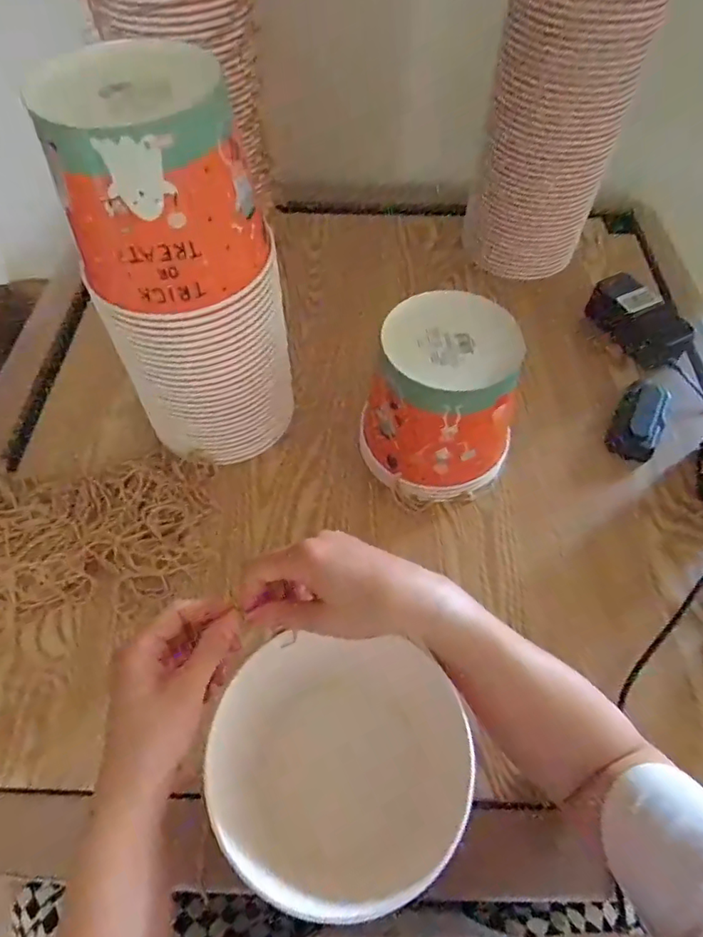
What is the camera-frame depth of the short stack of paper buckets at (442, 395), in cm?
55.1
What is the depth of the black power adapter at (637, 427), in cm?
63.3
